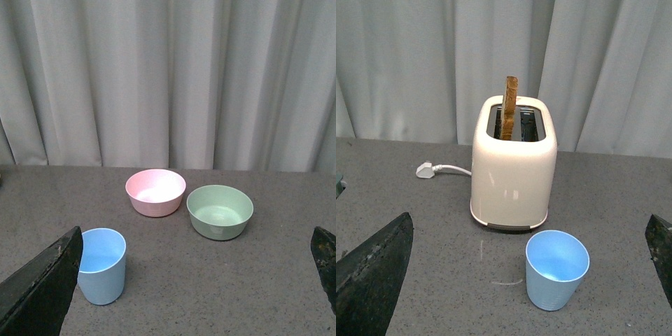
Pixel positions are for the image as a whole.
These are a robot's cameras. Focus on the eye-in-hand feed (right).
What's the distance from my viewpoint to the bread slice at (510, 106) in centimetres? A rough figure will do. Digits only.
39
How far is the toaster at (514, 171) from the end effector fingertips in centimetres? A rough figure will do. Digits only.
31
pointing line of jaws within 2.8 cm of the bread slice at (510, 106)
True or false?
False.
